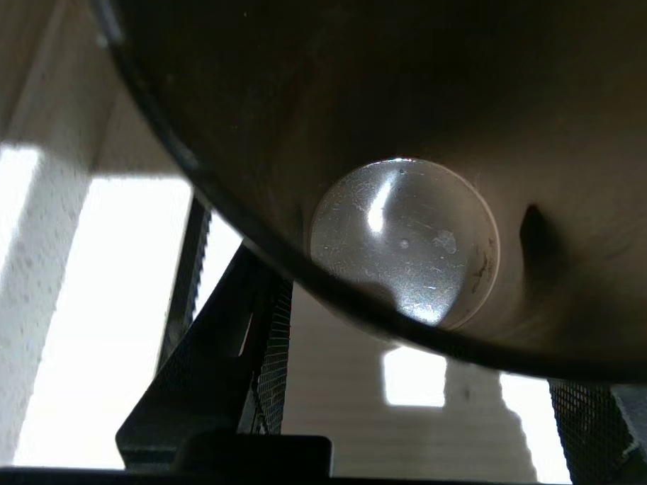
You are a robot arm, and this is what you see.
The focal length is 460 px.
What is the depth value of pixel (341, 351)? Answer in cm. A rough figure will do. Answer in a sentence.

I'd say 19 centimetres.

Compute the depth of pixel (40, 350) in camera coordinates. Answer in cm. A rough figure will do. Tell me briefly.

23 centimetres, roughly.

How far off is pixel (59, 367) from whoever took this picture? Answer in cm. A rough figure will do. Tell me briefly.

Looks like 23 centimetres.

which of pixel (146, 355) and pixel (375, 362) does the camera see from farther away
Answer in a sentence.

Pixel (146, 355) is the more distant one.

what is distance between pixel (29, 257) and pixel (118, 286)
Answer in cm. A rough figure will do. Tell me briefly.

~4 centimetres

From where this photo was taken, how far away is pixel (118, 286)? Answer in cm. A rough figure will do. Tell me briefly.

About 25 centimetres.

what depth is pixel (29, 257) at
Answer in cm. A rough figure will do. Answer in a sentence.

It's 22 centimetres away.

